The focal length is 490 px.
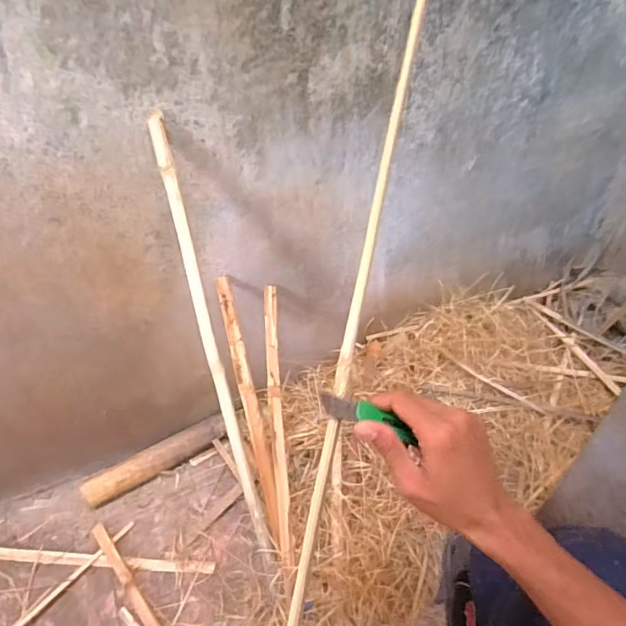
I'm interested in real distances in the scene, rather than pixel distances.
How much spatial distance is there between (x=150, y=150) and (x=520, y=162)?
0.764 m

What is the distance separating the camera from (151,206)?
81.8 centimetres

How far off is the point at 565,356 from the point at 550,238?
318 mm

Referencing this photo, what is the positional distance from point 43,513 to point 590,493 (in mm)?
1103

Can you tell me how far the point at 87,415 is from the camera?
1.046m

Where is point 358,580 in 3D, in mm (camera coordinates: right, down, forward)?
(82, 481, 819)

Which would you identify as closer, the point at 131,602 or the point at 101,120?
the point at 101,120

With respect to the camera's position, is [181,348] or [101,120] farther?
[181,348]

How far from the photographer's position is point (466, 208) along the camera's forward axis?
1.080 meters

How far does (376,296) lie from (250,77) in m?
0.565

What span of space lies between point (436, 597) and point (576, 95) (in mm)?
1050

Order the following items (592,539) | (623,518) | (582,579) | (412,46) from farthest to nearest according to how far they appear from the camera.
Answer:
(623,518)
(412,46)
(592,539)
(582,579)

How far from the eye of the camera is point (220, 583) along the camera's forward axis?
0.929 metres

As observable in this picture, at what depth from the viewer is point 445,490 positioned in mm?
355

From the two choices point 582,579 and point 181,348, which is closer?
point 582,579

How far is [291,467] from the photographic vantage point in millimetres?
1059

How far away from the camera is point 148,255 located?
87.0 centimetres

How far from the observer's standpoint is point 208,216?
87.1cm

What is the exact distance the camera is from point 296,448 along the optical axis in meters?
1.074

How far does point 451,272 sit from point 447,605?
73.1 centimetres

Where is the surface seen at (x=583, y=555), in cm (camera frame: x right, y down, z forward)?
(27.1, 24.3, 44.6)

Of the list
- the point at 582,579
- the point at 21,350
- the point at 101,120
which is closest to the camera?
the point at 582,579

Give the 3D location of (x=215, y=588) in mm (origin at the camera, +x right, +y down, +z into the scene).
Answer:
(-192, 547, 922)
